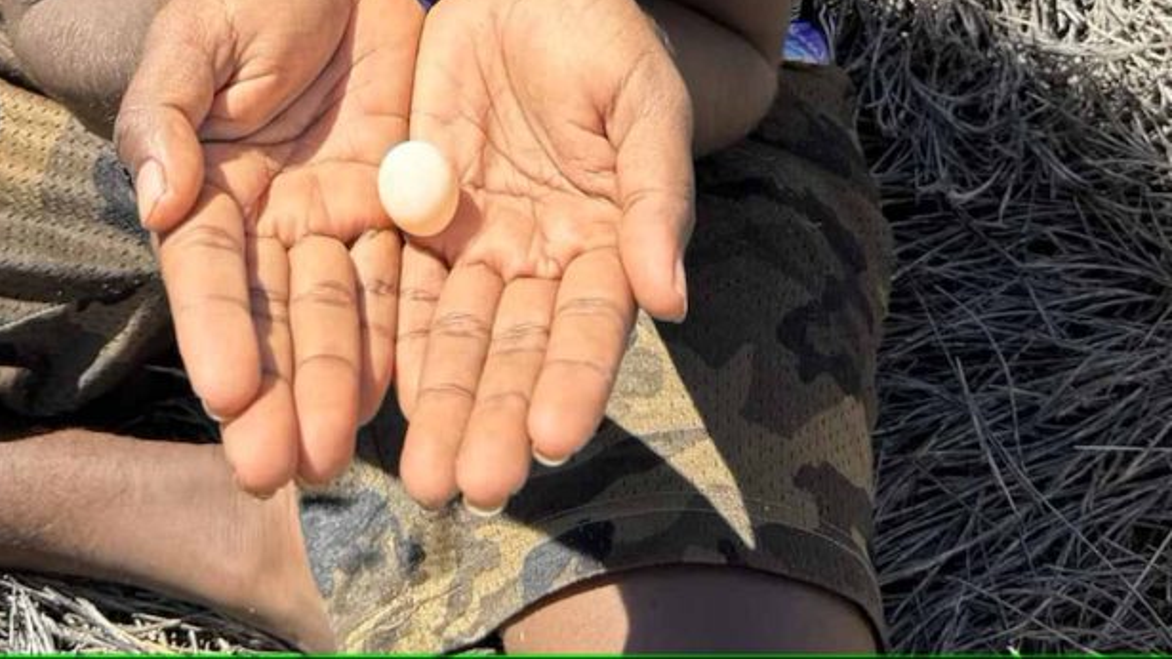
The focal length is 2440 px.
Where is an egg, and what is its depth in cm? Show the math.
Pixel: (418, 187)
Endpoints: (403, 143), (433, 235)
Apparent span = √((433 − 403)² + (235 − 143)²) = 97 px
Physical span ≈ 2.6 cm
Depth = focal length × physical span ÷ apparent span = 2440 × 2.6 ÷ 97 = 65.4 cm
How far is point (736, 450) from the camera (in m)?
0.74
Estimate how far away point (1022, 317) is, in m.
0.90
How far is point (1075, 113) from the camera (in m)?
0.93
